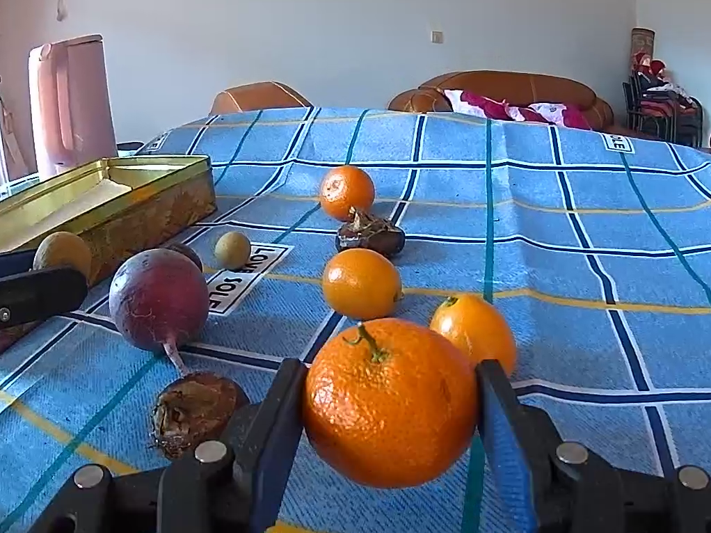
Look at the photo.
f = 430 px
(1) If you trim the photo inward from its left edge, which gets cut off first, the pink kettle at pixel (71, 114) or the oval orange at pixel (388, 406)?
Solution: The pink kettle
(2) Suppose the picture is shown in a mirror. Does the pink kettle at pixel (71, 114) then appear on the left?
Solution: No
